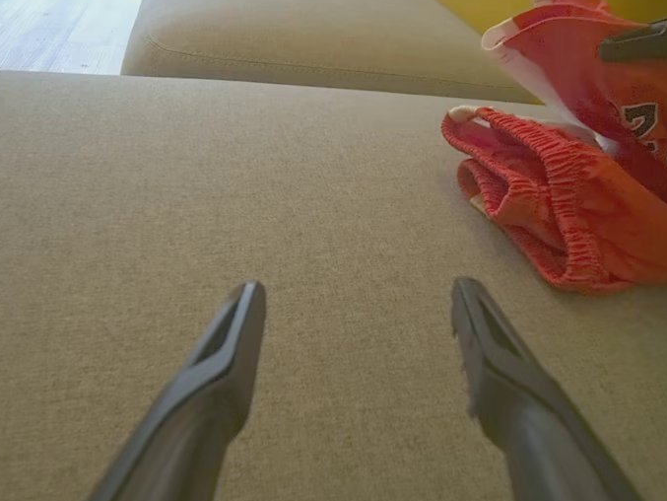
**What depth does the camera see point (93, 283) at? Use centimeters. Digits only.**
20.7

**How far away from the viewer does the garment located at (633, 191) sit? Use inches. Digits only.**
9.0

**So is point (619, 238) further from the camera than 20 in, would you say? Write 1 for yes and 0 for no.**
0

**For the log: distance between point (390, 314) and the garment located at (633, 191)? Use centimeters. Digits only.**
13.4

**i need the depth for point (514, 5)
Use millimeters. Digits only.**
793

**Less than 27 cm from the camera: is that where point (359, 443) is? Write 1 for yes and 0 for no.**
1

